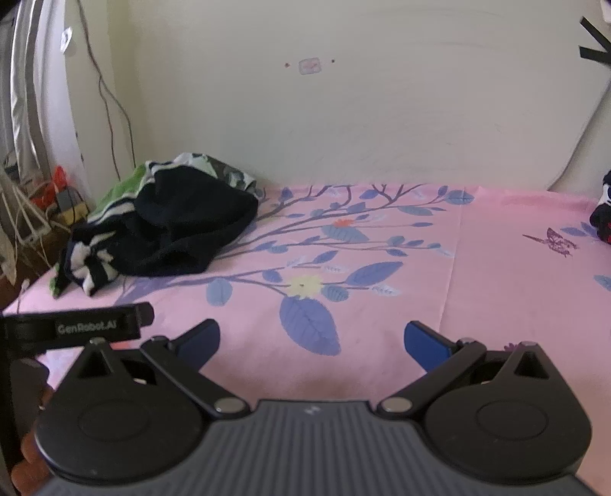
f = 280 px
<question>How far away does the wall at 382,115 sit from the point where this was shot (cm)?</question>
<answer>Around 37.2 cm.</answer>
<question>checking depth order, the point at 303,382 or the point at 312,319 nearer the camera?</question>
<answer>The point at 303,382.</answer>
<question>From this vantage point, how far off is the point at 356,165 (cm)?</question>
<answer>Around 43.2 cm.</answer>
